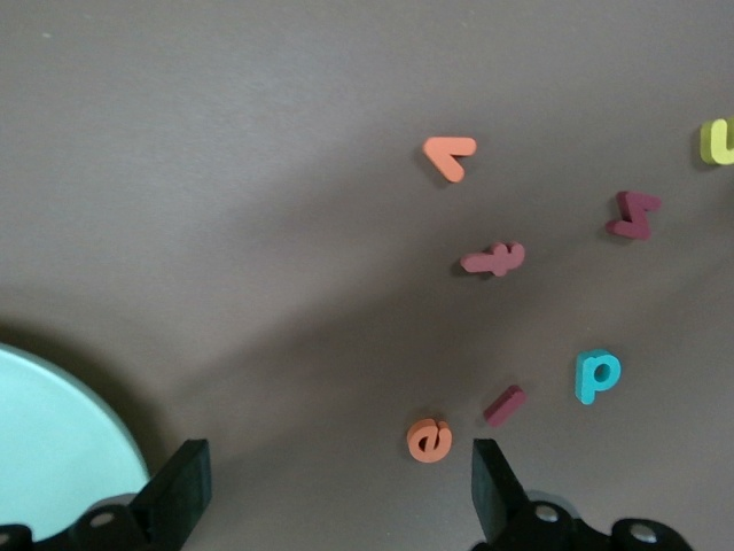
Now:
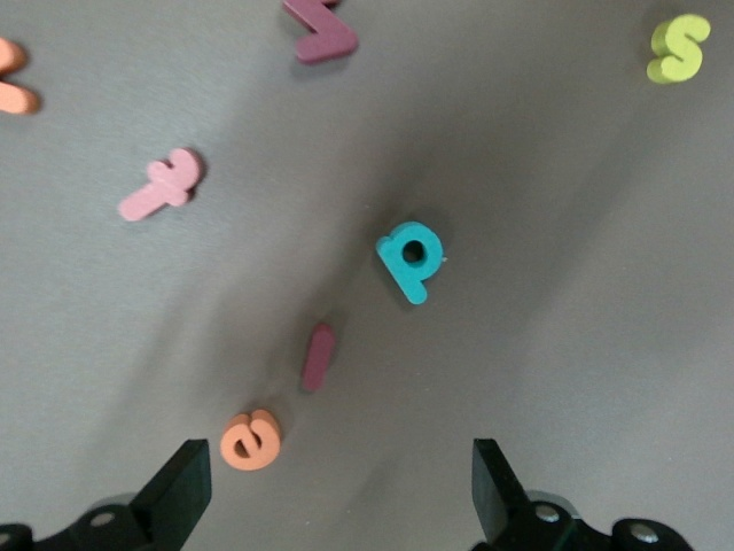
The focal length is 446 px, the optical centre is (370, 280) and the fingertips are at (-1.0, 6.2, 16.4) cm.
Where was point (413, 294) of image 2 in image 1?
[586, 396]
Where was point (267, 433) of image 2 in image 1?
[446, 440]
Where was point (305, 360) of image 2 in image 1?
[497, 404]
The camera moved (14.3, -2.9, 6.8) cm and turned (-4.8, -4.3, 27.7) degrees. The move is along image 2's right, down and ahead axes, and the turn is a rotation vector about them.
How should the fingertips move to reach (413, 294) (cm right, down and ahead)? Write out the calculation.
In image 1: (586, 396)
Lens distortion: small
Without the rotation = (586, 396) rotated by (4.8, 4.3, -27.7) degrees = (648, 238)
Parallax in x = 648 − 413 = 235 px
Pixels from centre = 648 − 370 = 278 px
Depth = (focal length × move right − pixels from centre × move ahead) / parallax = (446 × 14.3 − 278 × 6.8) / 235 = (6377.8 − 1890.4) / 235 = 4487.4 / 235 = 19.1 cm
Right of the camera = (x − centre x) × depth / focal length = (413 − 370) × 19.1 / 446 = 1.8 cm
Down from the camera = (y − centre y) × depth / focal length = (294 − 280) × 19.1 / 446 = 0.6 cm
From the fingertips = (right, down, depth) − fingertips = (1.8, 0.6, 19.1) − (-1.0, 6.2, 16.4) = (2.8, -5.6, 2.7) cm
Would the fingertips close on that exact spot? no
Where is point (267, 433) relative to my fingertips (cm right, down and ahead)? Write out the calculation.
In image 1: (446, 440)
Lens distortion: small
Without the rotation = (446, 440) rotated by (4.8, 4.3, -27.7) degrees = (535, 342)
Parallax in x = 535 − 267 = 268 px
Pixels from centre = 535 − 370 = 165 px
Depth = (focal length × move right − pixels from centre × move ahead) / parallax = (446 × 14.3 − 165 × 6.8) / 268 = (6377.8 − 1122) / 268 = 5255.8 / 268 = 19.6 cm
Right of the camera = (x − centre x) × depth / focal length = (267 − 370) × 19.6 / 446 = -4.5 cm
Down from the camera = (y − centre y) × depth / focal length = (433 − 280) × 19.6 / 446 = 6.7 cm
From the fingertips = (right, down, depth) − fingertips = (-4.5, 6.7, 19.6) − (-1.0, 6.2, 16.4) = (-3.5, 0.5, 3.2) cm
Would the fingertips close on that exact spot? no
